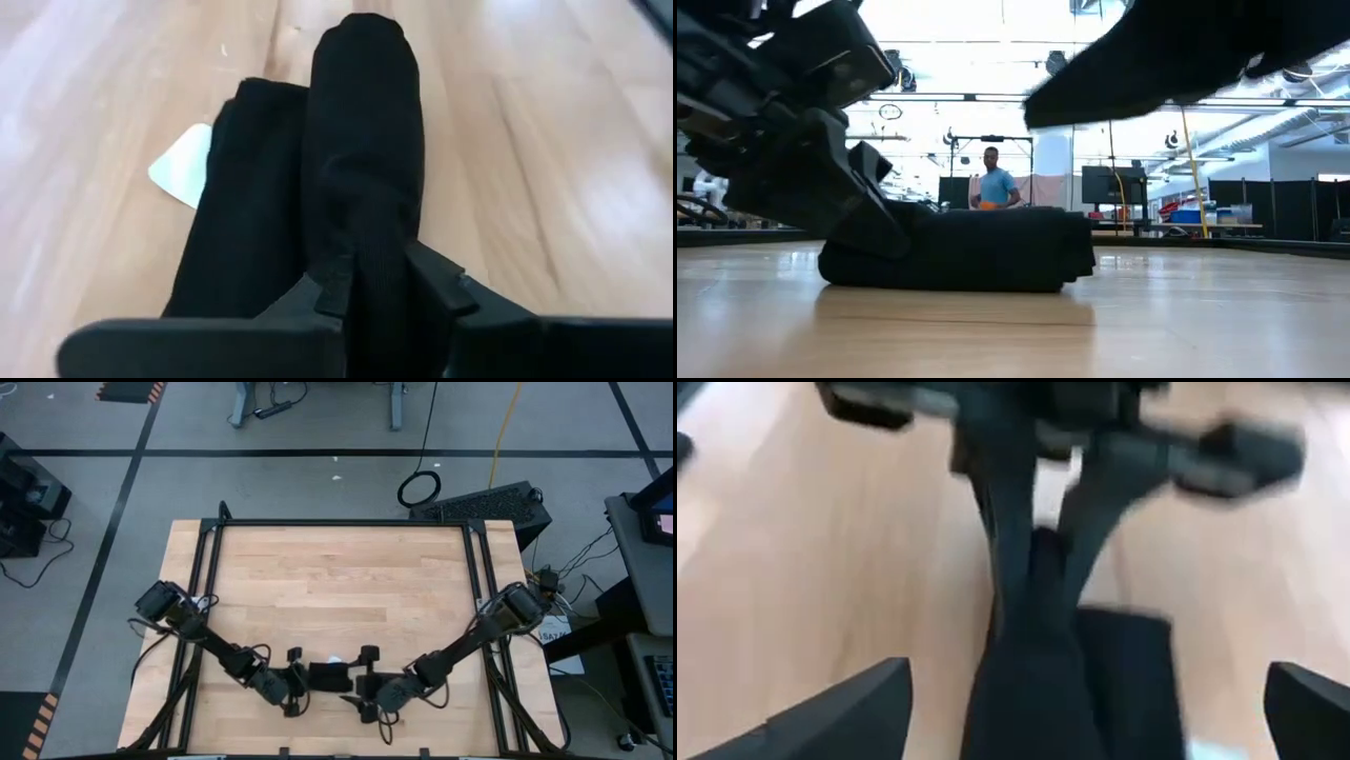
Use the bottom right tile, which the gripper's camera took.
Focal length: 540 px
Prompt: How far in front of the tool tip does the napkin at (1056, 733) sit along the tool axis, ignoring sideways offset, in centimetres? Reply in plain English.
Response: In the pointing direction, the distance still to close between the jaws and the napkin at (1056, 733) is 4.2 centimetres.

